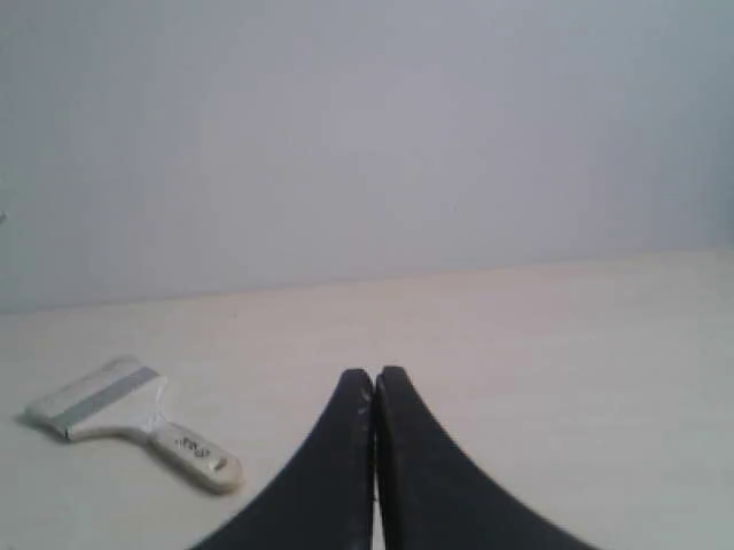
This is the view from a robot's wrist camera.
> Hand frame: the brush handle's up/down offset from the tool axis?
down by 22.9 centimetres
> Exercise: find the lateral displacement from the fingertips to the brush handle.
left by 11.2 centimetres
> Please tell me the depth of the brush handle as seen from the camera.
roughly 43.0 centimetres
